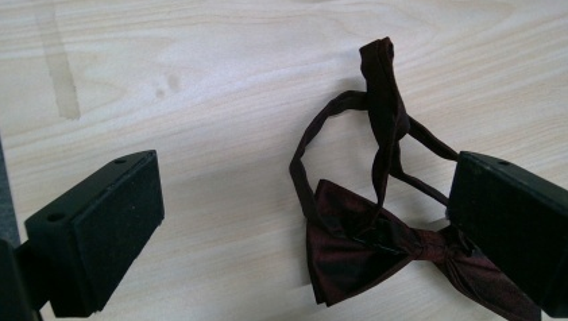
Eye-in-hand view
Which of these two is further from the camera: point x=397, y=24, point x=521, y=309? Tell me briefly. Point x=397, y=24 sits farther back.
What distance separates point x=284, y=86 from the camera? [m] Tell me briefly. Roughly 0.158m.
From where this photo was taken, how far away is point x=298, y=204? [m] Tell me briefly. Around 0.152m.
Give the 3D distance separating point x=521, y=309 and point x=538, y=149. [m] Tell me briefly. I'd say 0.095m.
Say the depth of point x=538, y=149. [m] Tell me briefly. It's 0.178m away.
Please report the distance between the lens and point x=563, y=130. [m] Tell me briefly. The camera is 0.181m from point x=563, y=130.
